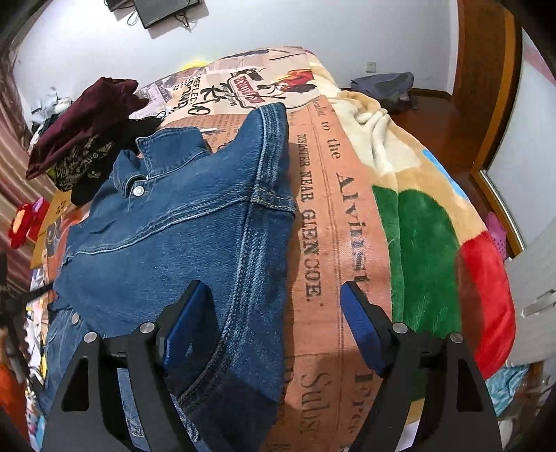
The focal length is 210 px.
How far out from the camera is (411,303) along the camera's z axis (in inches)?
4.28

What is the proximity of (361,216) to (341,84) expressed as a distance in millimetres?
1649

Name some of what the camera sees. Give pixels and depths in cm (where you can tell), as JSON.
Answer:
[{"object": "wooden door", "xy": [487, 87]}, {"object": "blue denim jacket", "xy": [181, 229]}, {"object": "printed bed blanket", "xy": [334, 195], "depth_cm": 14.7}]

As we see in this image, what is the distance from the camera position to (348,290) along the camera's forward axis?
100 millimetres

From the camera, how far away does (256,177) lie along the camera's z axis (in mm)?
129

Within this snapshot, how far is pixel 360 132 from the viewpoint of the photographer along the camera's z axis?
21.5 centimetres

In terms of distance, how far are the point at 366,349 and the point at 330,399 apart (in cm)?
4.4

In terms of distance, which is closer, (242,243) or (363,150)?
(242,243)

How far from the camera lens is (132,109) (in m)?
0.323

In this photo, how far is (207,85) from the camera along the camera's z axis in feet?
1.737

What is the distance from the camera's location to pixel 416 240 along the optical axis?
0.431ft

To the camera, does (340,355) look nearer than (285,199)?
Yes

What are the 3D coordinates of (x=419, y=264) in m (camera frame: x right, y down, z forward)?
(0.102, 0.023, 0.121)

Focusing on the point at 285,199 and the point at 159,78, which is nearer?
the point at 285,199

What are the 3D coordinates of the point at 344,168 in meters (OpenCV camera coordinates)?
(0.060, -0.050, 0.161)

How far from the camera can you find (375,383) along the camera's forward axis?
0.083 m

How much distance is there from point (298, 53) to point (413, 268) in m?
0.769

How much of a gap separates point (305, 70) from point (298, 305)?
2.199 ft
